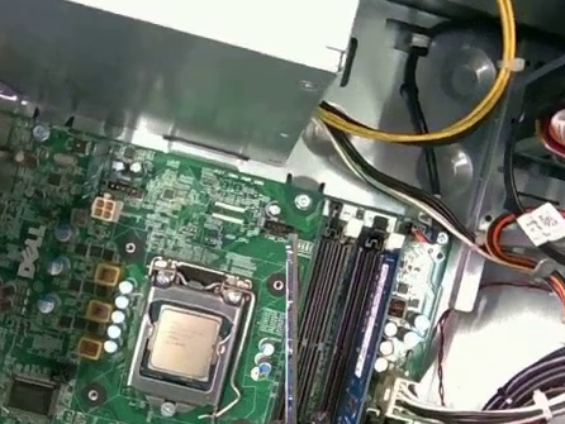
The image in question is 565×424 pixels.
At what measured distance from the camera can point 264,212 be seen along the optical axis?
0.824 ft

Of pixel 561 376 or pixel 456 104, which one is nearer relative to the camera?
pixel 561 376

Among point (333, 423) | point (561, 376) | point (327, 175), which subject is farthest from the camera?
point (327, 175)

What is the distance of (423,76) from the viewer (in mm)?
273

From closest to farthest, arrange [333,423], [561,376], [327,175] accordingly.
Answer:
[561,376] < [333,423] < [327,175]

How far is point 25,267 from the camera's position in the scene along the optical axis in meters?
0.239

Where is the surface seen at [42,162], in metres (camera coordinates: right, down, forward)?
(-0.118, -0.024, 0.243)

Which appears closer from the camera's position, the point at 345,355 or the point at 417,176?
the point at 345,355

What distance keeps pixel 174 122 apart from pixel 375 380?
0.157 metres

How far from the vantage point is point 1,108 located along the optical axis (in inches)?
9.46

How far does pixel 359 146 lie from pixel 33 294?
18.0 cm

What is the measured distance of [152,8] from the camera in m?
0.109

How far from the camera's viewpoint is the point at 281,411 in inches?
9.45

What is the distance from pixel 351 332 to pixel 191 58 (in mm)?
162

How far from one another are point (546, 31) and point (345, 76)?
0.100m

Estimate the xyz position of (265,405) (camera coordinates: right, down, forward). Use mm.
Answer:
(-9, 97, 245)

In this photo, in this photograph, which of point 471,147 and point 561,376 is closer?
point 561,376

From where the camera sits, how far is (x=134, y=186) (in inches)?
9.61

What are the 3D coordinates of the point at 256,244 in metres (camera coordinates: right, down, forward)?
(-0.013, 0.017, 0.250)

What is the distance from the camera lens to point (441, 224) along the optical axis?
251 mm

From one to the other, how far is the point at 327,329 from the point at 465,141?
12.4 cm

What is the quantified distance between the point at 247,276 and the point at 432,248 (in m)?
0.095

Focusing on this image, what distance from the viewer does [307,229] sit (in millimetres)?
253
